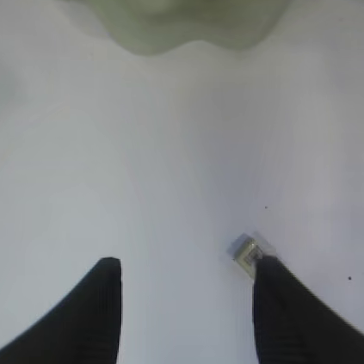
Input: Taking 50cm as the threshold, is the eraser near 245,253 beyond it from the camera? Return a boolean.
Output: False
